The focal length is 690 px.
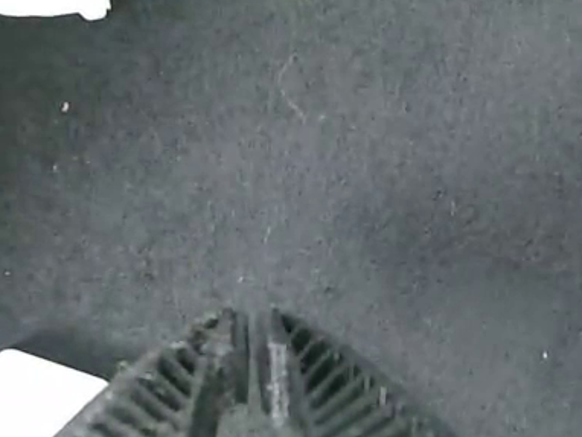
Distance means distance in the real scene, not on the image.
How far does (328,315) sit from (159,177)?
2.02 inches

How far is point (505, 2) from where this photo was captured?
0.15 m

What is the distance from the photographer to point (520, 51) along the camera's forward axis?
156mm

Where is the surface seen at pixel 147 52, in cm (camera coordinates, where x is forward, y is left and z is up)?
(15.5, 3.2, 3.7)

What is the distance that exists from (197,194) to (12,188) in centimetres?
4.2

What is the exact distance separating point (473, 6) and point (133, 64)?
0.08 meters

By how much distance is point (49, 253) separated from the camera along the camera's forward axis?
0.16m

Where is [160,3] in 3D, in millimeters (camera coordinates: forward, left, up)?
(154, 29, 47)

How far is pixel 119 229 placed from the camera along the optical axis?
0.530ft

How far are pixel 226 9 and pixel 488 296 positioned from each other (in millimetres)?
90

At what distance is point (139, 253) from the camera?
0.533 ft

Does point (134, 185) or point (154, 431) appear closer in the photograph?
point (154, 431)

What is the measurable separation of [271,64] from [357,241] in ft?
0.15

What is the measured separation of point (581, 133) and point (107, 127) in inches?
4.25

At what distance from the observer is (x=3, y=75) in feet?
0.51

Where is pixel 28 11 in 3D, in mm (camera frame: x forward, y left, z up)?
(149, 55, 44)

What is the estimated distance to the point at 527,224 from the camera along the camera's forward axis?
0.531ft

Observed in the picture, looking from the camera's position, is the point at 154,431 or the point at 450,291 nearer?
the point at 154,431

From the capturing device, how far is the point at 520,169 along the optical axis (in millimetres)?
160

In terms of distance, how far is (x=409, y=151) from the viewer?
0.522 ft
